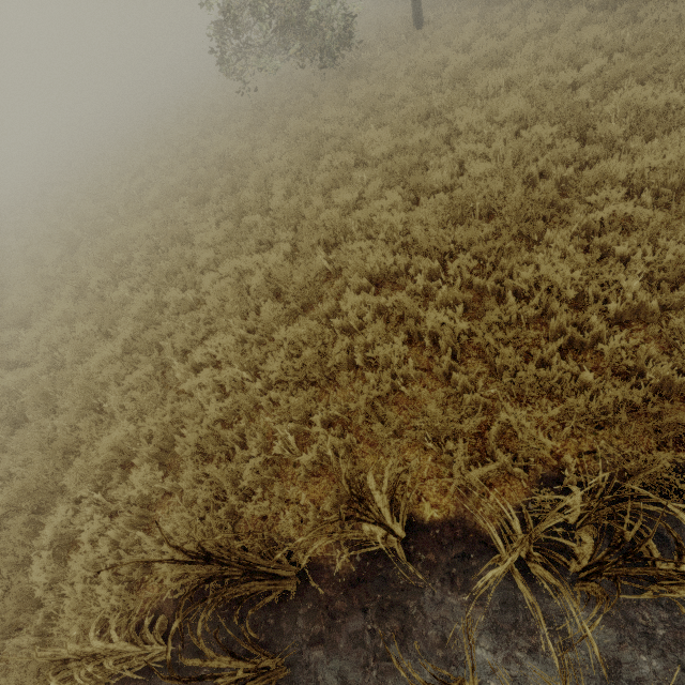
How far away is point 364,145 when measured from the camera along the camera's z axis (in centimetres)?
906

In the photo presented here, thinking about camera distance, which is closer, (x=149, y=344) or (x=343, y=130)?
(x=149, y=344)

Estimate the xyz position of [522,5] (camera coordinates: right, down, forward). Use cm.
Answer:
(611, -1141, 1161)

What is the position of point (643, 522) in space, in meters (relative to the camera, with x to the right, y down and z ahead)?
(2.56, 1.53, 2.91)

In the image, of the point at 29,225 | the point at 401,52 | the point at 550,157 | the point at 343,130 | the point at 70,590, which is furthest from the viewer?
the point at 29,225

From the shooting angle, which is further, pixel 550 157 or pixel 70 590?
pixel 550 157

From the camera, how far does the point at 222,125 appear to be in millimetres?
16531

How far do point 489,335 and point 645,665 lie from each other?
9.40 ft

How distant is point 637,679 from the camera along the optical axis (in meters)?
2.46

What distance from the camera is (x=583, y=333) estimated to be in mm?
3998

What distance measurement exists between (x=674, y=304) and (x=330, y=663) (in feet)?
16.8

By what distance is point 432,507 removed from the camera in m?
3.52

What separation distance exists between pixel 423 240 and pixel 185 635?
231 inches

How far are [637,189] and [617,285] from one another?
6.84 ft

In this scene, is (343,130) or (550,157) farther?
(343,130)

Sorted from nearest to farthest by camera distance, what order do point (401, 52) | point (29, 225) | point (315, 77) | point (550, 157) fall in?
point (550, 157) → point (401, 52) → point (315, 77) → point (29, 225)

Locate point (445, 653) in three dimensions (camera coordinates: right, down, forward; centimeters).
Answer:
(87, 261, 287)

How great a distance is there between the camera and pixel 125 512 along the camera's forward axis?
4598mm

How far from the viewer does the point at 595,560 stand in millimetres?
2215

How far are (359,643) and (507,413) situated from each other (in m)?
2.57

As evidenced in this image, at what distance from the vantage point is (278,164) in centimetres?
1020

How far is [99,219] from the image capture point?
1467cm
